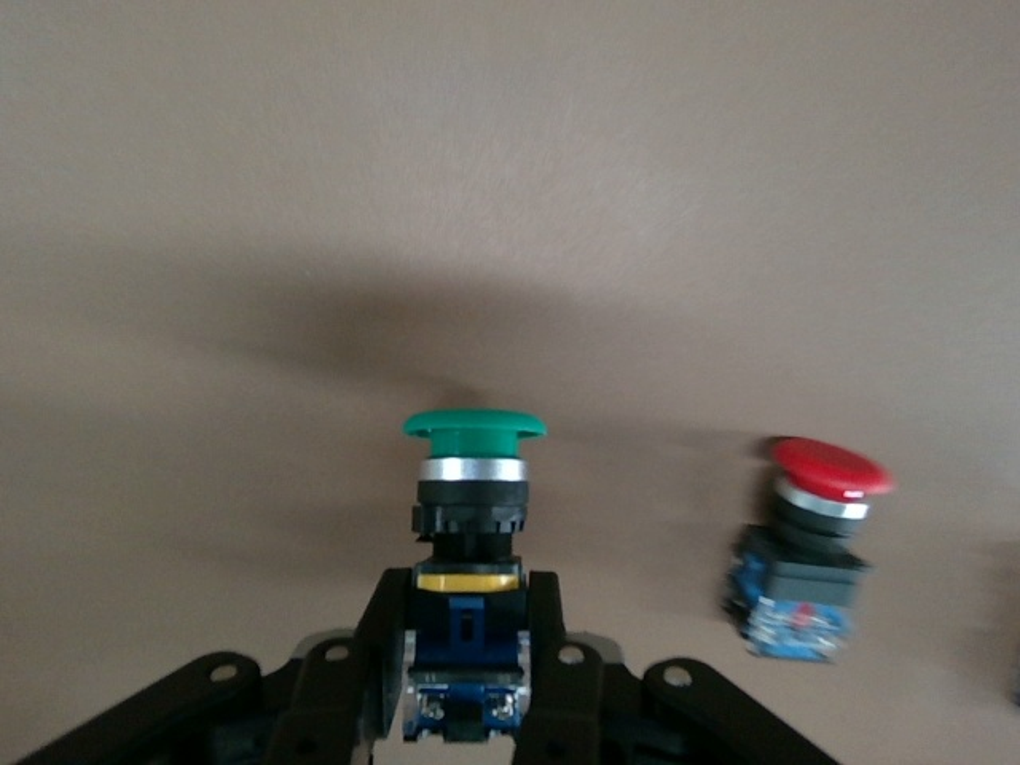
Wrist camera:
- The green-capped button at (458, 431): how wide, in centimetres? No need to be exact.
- From the image, the width of the green-capped button at (458, 431) is estimated at 1 cm.
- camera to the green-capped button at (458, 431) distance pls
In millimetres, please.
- From the viewpoint of this photo, the green-capped button at (458, 431) is 155 mm away.
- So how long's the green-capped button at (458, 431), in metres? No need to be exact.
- Tip to tip, the green-capped button at (458, 431) measures about 0.04 m.
